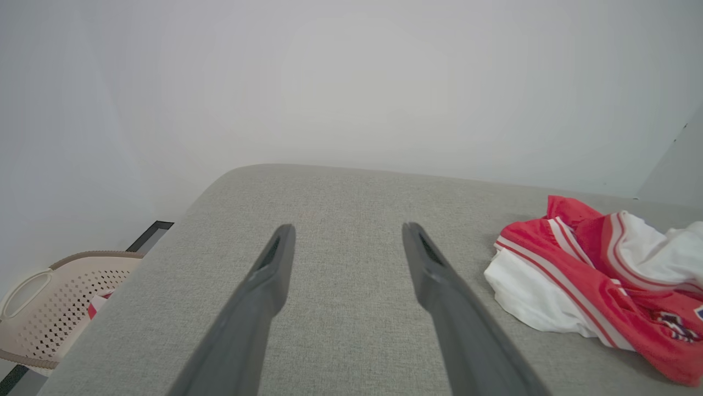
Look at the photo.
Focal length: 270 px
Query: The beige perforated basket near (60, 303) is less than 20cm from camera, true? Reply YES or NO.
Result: NO
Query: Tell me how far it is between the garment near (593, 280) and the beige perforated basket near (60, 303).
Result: Close to 92.7cm.
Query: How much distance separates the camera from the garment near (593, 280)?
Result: Looks like 23.5cm.
